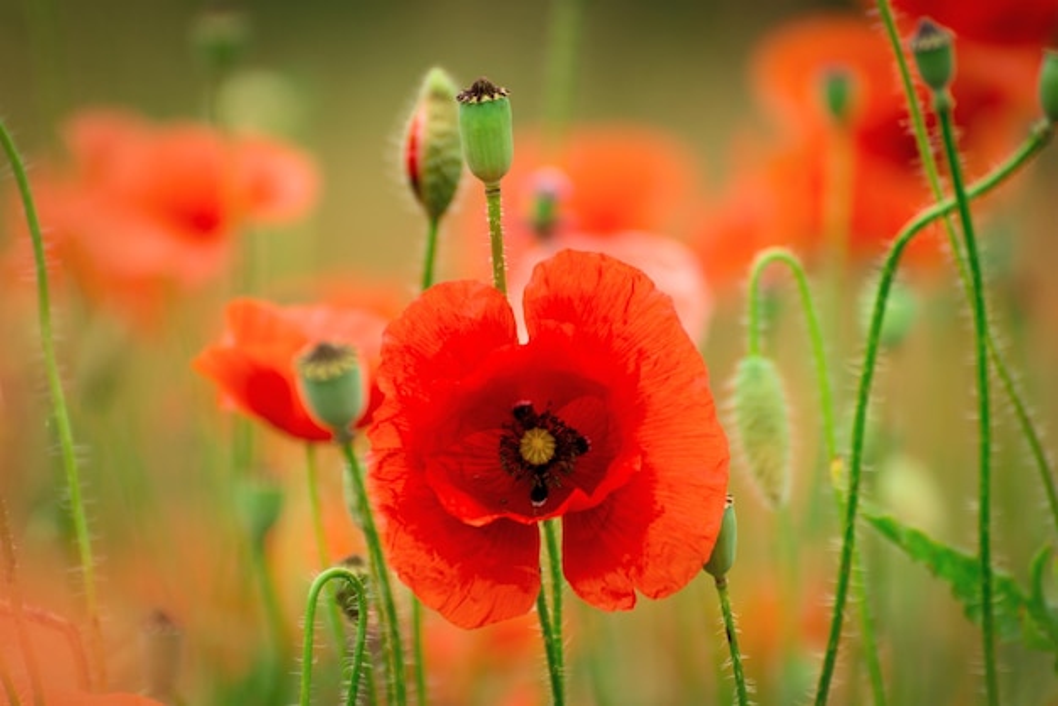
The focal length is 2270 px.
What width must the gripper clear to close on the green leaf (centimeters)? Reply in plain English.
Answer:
Measured across, the green leaf comes to 1.4 cm.
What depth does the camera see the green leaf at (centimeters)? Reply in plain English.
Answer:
The depth at the green leaf is 35.4 cm.
